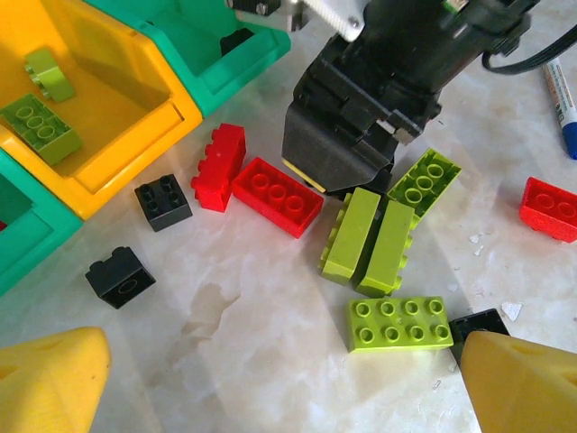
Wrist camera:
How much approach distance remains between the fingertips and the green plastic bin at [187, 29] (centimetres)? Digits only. 36.3
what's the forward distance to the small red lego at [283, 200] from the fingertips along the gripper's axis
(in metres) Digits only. 0.176
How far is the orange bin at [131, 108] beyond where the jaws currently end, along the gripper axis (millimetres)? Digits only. 266
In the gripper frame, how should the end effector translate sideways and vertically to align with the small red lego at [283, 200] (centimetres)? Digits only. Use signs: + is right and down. -0.1, 3.2
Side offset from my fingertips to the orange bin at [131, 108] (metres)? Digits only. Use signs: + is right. -0.142
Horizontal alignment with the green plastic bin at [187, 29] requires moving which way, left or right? left
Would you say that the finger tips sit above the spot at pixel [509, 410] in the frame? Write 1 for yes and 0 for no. 1
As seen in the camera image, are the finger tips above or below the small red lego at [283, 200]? below
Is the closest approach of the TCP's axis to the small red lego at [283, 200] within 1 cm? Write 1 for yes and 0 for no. 0
